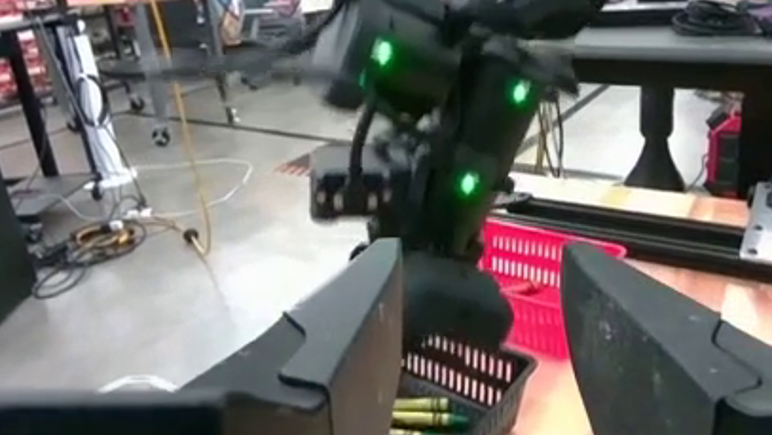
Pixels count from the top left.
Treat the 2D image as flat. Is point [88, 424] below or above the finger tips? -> Below
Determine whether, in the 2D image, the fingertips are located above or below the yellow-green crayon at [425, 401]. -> Above
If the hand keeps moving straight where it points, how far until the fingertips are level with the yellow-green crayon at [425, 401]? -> ~10.4 inches
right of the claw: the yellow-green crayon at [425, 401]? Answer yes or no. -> No
